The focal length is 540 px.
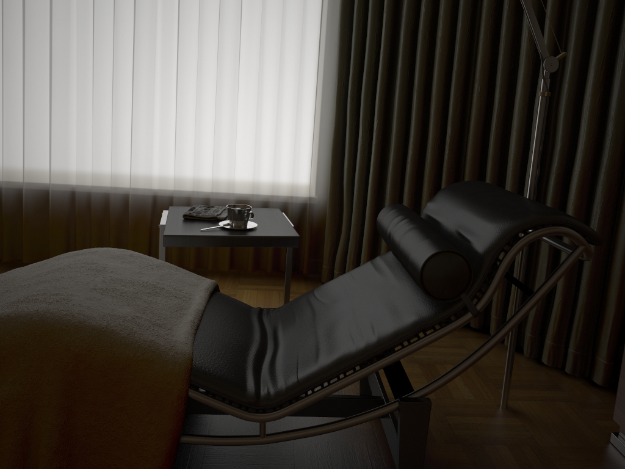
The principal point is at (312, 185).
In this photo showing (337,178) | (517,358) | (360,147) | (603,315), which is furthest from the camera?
(337,178)

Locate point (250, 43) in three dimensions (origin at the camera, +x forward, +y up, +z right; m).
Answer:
(2.92, 0.77, -0.34)

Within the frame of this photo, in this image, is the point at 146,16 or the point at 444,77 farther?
the point at 146,16

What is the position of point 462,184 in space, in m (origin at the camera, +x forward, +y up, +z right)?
(1.73, 0.01, 0.48)

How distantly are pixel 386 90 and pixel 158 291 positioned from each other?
158 centimetres

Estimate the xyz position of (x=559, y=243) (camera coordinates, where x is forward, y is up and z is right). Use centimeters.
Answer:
(142, -15, 65)

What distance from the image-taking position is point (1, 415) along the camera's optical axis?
118 centimetres

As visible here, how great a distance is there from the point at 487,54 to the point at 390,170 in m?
0.69

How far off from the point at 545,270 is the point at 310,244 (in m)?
1.30

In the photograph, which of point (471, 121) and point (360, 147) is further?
point (360, 147)

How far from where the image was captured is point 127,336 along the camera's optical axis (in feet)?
4.06

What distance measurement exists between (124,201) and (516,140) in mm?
2067

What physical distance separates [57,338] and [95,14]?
2.12 m

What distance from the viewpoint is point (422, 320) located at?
1279 mm

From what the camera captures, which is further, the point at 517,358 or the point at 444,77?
the point at 444,77

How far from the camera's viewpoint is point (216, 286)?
1.77 meters

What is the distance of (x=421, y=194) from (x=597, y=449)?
129cm

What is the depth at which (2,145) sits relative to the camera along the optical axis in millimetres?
2917

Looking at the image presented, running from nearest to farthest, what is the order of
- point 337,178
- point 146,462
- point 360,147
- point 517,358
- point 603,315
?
1. point 146,462
2. point 603,315
3. point 517,358
4. point 360,147
5. point 337,178

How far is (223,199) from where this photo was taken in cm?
302

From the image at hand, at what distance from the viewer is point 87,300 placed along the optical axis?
52.0 inches

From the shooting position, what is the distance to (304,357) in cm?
138

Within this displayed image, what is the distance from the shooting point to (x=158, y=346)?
1252 millimetres
